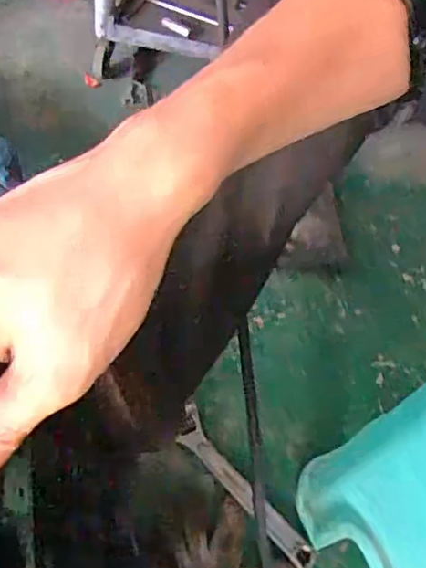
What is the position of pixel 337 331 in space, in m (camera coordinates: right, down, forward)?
(0.206, 0.075, 1.031)

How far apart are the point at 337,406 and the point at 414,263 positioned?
1.049 ft

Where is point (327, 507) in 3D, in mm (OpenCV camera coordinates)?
(140, 269, 789)

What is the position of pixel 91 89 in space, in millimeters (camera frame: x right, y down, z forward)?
(-266, -426, 1279)

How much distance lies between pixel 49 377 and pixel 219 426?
0.73 metres

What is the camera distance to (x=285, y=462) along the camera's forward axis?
882mm

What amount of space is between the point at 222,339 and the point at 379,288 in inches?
11.90

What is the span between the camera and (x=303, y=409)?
3.062ft

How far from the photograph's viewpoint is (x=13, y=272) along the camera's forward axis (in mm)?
181

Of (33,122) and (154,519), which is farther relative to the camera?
(33,122)

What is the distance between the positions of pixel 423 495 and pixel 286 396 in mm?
339

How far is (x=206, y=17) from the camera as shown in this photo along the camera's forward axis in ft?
4.28

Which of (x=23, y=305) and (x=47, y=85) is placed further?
(x=47, y=85)

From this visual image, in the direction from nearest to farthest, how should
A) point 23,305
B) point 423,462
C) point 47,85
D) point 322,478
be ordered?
point 23,305 → point 423,462 → point 322,478 → point 47,85

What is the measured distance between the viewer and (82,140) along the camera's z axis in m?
1.33

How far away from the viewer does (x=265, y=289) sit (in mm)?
1045

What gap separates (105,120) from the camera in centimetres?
131.1

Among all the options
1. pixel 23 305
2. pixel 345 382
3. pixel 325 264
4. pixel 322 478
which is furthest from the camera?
pixel 325 264

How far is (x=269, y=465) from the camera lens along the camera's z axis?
0.88m

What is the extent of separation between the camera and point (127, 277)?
0.628 ft

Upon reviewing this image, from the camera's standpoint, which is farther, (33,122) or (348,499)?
(33,122)

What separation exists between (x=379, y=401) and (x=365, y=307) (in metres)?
0.17

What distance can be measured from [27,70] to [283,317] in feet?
2.33
